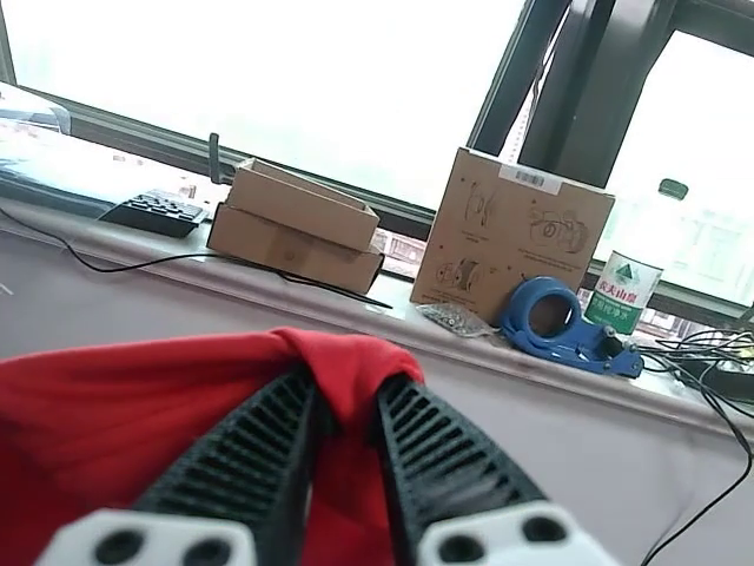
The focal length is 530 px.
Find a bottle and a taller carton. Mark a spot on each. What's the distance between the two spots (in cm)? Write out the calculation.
Bottle: pixel (630, 277), depth ≈ 66.3 cm
Taller carton: pixel (518, 236), depth ≈ 65.7 cm
Difference in the image plane ≈ 14.9 cm
Depth difference = 66.3 − 65.7 = 0.6 cm
Distance = √(difference in the image plane² + depth difference²) = √(14.9² + 0.6²) = 14.9 cm
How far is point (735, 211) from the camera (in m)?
0.95
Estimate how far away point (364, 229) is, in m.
0.64
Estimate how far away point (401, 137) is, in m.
1.01
